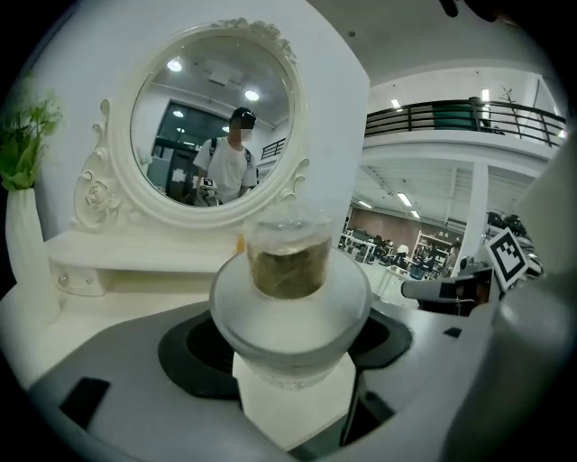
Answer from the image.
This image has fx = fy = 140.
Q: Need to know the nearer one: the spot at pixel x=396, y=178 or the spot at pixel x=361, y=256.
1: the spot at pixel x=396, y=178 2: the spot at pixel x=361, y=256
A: 1
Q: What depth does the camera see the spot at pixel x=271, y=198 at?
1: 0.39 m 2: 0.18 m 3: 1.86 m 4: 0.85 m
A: 1
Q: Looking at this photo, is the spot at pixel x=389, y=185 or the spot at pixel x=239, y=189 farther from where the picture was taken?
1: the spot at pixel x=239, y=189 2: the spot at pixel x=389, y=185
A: 2
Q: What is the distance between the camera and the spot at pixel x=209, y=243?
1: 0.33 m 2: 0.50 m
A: 1
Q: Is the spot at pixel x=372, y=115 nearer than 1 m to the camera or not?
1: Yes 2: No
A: 2
